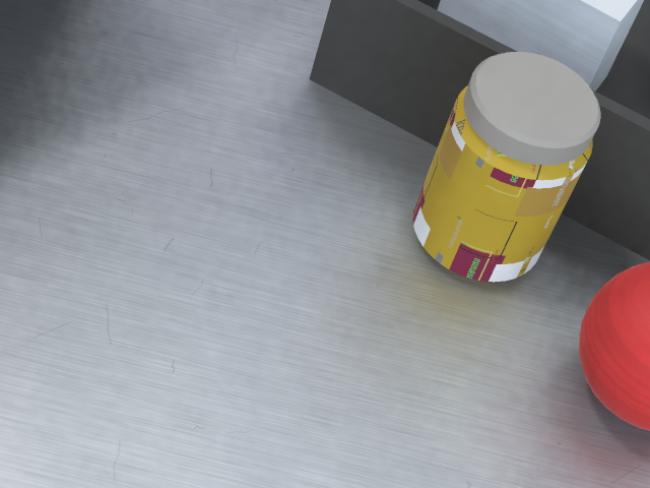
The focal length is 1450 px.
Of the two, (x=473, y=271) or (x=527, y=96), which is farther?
(x=473, y=271)

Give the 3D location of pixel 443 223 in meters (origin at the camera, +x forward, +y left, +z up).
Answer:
(0.690, -0.056, 0.010)

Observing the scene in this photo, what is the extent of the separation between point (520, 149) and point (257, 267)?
0.453 ft

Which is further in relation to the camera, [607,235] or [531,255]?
[607,235]

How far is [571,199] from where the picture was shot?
74.5 cm

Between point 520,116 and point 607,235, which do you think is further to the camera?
point 607,235

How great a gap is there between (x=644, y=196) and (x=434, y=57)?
0.413ft

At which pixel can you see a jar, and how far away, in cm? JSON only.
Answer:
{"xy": [506, 166], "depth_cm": 64.8}

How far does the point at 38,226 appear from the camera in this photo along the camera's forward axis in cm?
67.5

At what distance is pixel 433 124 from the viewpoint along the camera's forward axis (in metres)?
0.758

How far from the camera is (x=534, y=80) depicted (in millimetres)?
662

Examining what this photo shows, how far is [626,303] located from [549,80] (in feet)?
0.356

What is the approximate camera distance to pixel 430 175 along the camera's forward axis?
0.696 m

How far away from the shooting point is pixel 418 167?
2.474 feet

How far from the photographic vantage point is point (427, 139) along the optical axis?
766mm

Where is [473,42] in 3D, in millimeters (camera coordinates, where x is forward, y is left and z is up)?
(712, -73, 99)

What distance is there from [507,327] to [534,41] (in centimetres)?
17.2

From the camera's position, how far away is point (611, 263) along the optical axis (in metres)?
0.738
